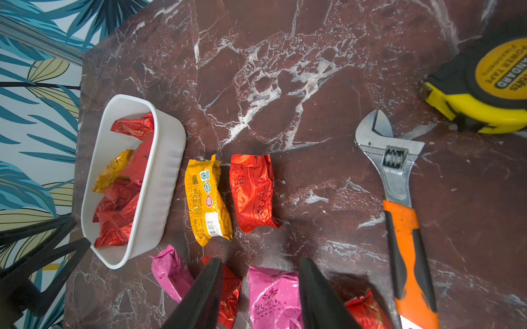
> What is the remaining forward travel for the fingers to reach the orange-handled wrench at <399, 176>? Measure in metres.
around 0.087 m
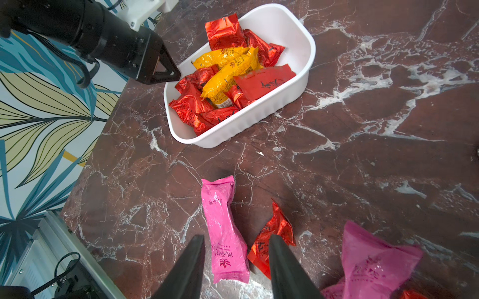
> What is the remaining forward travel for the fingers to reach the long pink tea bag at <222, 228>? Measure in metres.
around 0.098 m
